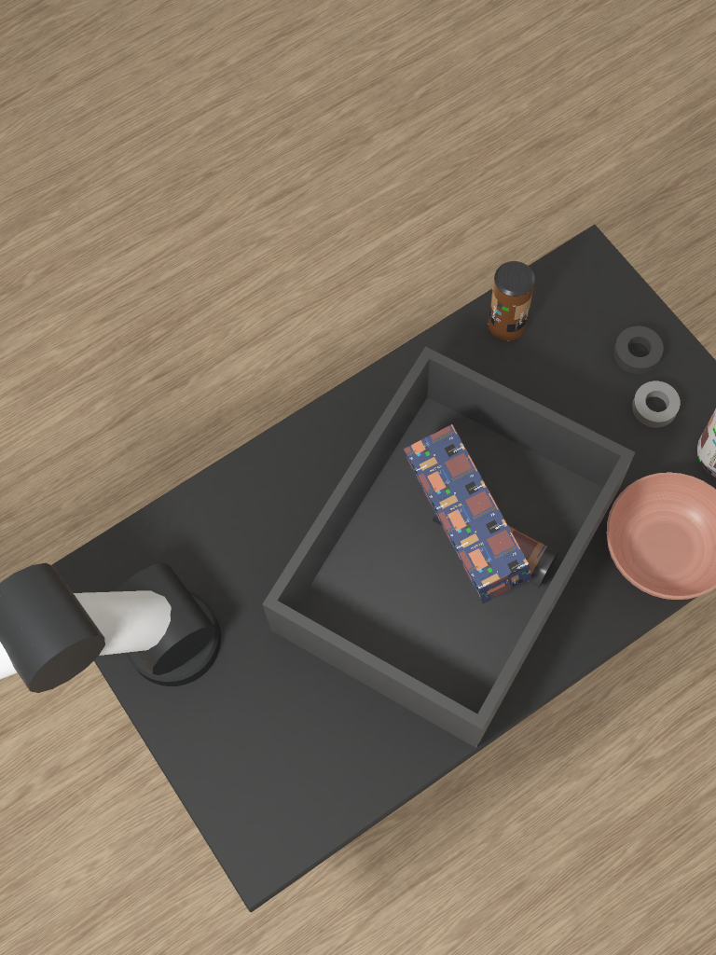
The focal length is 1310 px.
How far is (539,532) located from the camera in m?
1.728

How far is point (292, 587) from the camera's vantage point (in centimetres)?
162.1

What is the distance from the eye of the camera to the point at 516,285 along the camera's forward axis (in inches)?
67.58

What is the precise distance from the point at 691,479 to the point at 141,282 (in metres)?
1.367

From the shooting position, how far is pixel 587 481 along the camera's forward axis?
175.3cm

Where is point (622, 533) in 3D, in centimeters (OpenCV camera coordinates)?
(34.4, 7.4, 171.3)

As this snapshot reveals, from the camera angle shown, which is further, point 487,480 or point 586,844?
point 586,844

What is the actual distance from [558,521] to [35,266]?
4.661 ft

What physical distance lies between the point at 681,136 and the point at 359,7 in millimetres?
765

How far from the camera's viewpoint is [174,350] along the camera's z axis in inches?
102.85

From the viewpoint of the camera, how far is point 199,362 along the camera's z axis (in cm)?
260.1

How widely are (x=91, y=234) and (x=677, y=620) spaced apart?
1403mm

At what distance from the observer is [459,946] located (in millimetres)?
2186

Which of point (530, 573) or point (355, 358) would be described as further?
point (355, 358)

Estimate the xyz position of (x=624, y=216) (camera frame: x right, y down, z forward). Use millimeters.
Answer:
(546, -535, 2697)

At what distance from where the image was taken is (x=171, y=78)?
9.377 feet
